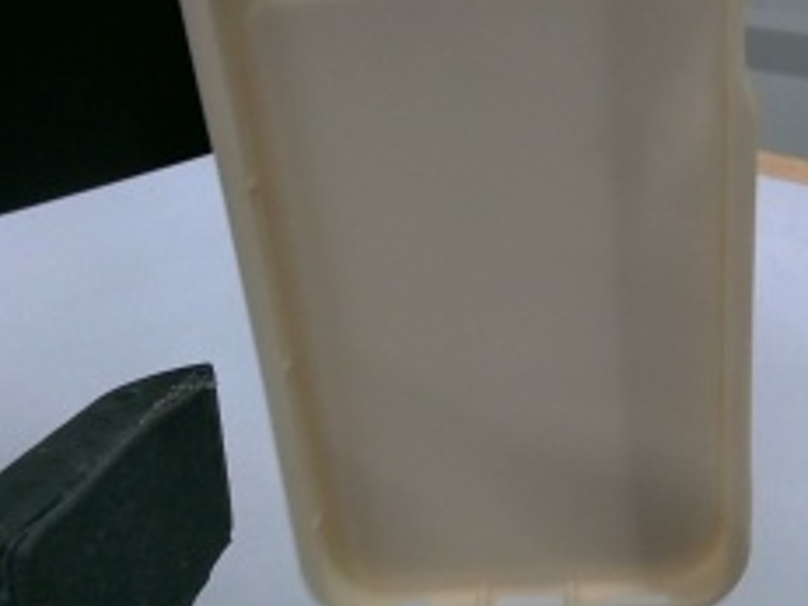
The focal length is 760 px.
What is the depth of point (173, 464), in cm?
8.0
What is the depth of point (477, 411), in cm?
12.9
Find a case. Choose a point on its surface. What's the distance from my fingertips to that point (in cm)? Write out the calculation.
Where the fingertips would meet: at (572, 386), depth ≈ 11.2 cm
Case: at (473, 89), depth ≈ 11.4 cm
Forward = object depth - fingertip depth = 11.4 - 11.2 = 0.2 cm
Right of the fingertips ≈ -1.5 cm
Down from the fingertips ≈ -4.4 cm
Distance = √(forward² + right² + down²) = √(0.2² + (-1.5)² + (-4.4)²) = 4.7 cm
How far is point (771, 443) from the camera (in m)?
0.244
